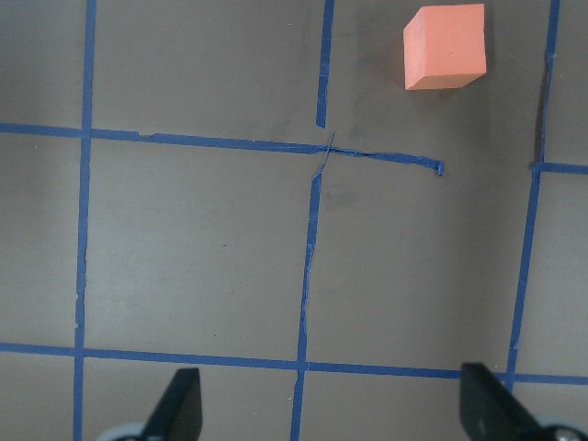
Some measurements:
Question: How far away is the orange block from the hand's fingertips? (Unit: centimetres) Digits only.
Answer: 34.5

